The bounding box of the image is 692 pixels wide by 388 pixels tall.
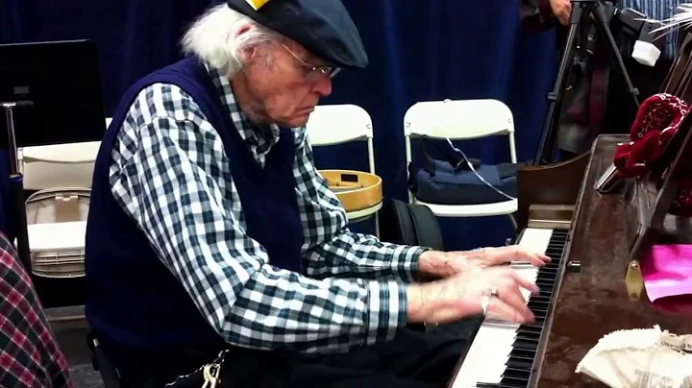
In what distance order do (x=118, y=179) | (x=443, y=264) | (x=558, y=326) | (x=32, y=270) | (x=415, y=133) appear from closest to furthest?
(x=558, y=326)
(x=118, y=179)
(x=443, y=264)
(x=32, y=270)
(x=415, y=133)

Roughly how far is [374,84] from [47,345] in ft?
8.06

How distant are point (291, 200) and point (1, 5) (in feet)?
7.36

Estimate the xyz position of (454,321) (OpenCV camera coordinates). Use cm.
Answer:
(15, 17, 109)

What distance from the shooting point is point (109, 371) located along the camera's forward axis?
3.97 feet

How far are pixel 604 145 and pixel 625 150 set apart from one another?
425 mm

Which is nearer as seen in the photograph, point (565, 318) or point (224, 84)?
point (565, 318)

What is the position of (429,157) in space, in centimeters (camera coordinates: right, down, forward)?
(30, -13, 289)

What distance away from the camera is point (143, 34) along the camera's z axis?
10.4ft

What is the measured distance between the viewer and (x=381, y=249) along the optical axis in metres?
1.48

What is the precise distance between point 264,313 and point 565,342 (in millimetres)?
409

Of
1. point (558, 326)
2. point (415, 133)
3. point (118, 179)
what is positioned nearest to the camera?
point (558, 326)

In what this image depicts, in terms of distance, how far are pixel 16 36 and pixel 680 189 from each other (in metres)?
2.75

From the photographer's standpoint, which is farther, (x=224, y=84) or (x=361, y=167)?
(x=361, y=167)

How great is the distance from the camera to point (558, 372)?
78 centimetres

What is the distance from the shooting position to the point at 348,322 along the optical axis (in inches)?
42.1

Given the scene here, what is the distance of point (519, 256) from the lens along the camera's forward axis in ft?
4.30

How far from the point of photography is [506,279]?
105 centimetres

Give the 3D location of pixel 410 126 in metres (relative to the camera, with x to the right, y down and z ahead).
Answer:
(0.25, -0.26, 3.12)

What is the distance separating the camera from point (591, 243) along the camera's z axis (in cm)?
115

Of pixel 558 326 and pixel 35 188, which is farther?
pixel 35 188

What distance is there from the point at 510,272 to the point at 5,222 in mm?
2349

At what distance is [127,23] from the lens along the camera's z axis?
3162 mm
